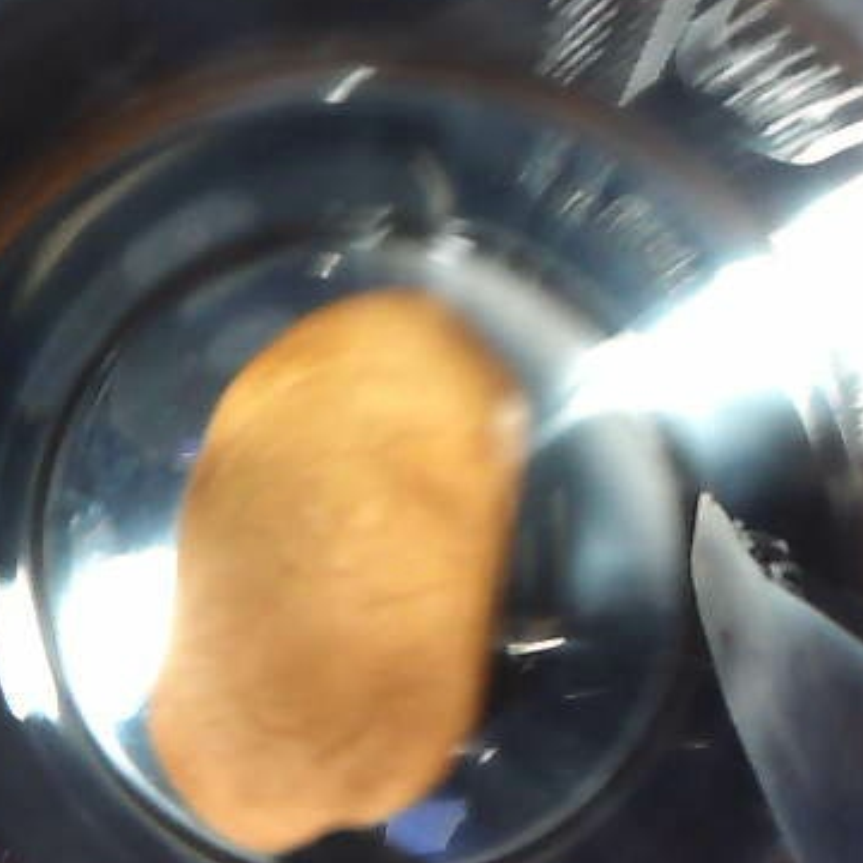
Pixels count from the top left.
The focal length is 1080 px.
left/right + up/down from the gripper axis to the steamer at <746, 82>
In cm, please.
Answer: You'd move 6.5 centimeters to the right and 4.9 centimeters up.
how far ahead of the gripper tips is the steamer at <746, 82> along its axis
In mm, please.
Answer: About 56 millimeters, forward only.
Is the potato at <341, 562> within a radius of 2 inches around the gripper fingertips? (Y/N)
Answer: Y
